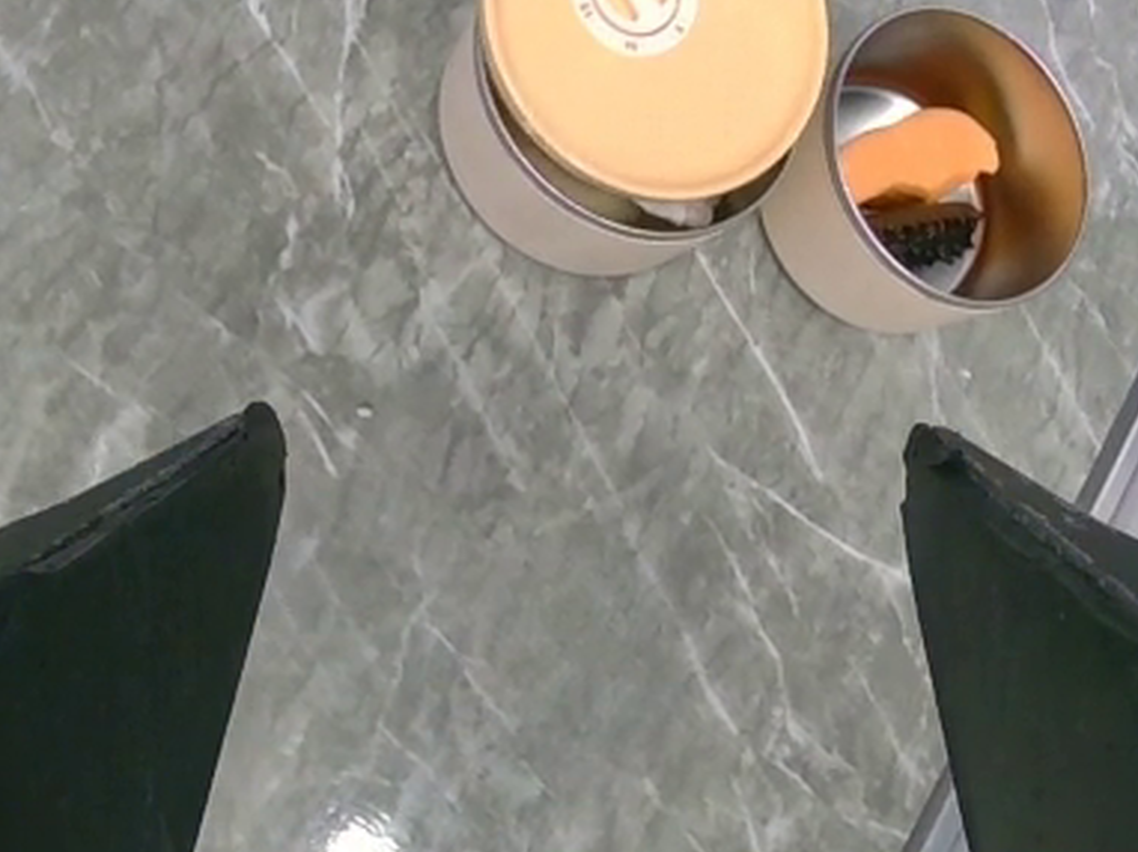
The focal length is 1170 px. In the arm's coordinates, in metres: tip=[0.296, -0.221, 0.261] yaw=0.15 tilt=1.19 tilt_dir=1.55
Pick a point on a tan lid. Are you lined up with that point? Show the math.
Tan lid: at (650, 10)
Spot straight below the gripper: (330, 555)
Offset right in the picture ≈ 0.072 m
Offset up in the picture ≈ 0.163 m
Picture right, in the arm's axes = (cos(yaw), sin(yaw)) = (cos(0.15), sin(0.15)) = (0.989, 0.149)
Picture up, in the arm's axes = (-sin(yaw), cos(yaw)) = (-0.149, 0.989)
Move = offset right × picture right + offset up × picture up = 0.072 × (0.989, 0.149) + 0.163 × (-0.149, 0.989) = (0.047, 0.172) m
New position = tip + move = (0.296, -0.221) + (0.047, 0.172) = (0.343, -0.049) m
Length of the move = √(0.047² + 0.172²) = 0.178 m
Lined up (within 0.02 m)? 0.178 ≥ 0.02, so no
